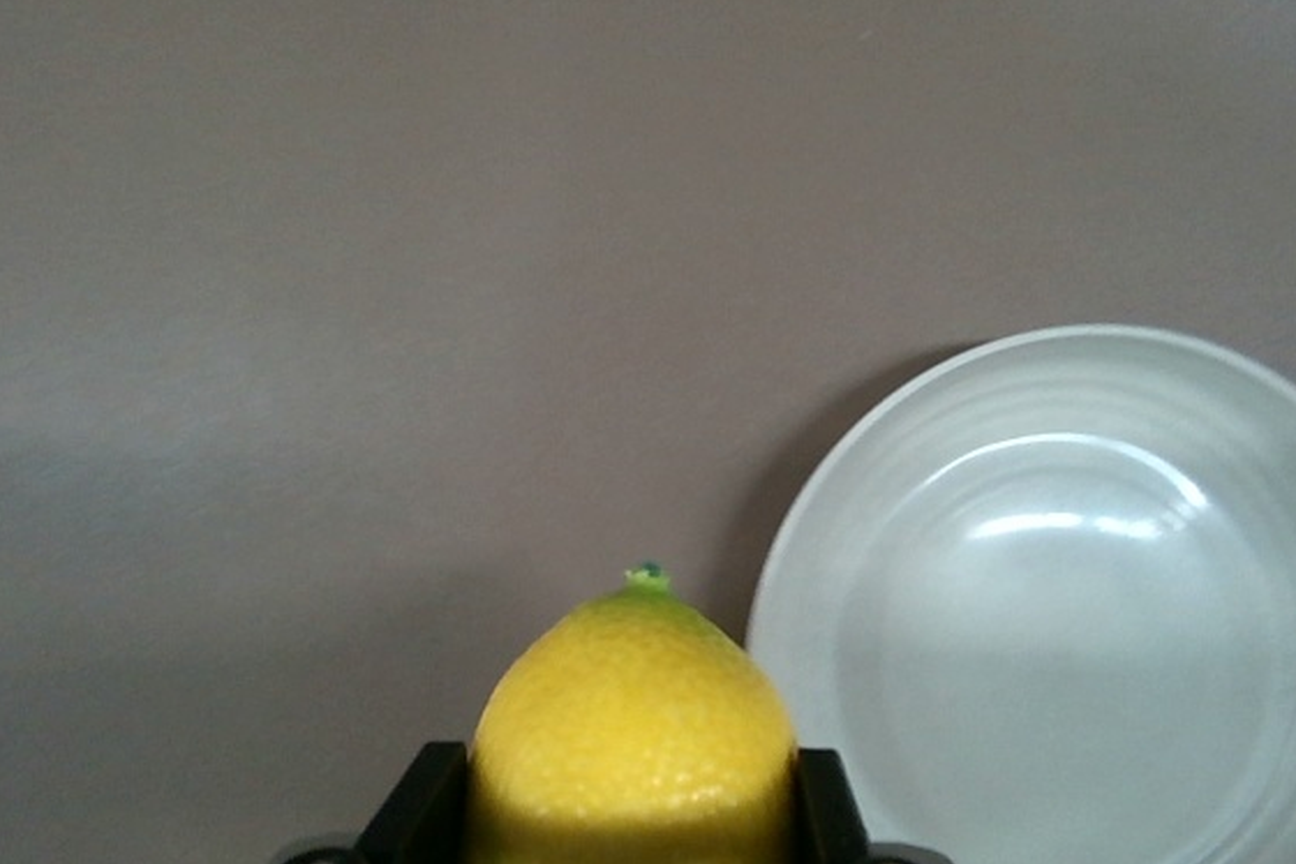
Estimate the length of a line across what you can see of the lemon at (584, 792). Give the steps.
True span ≈ 5.2 cm
Edges: (470, 792), (791, 792)
Apparent span = 791 - 470 = 321 px
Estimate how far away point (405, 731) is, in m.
0.26
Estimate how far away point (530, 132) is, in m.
0.26
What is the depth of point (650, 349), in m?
0.26
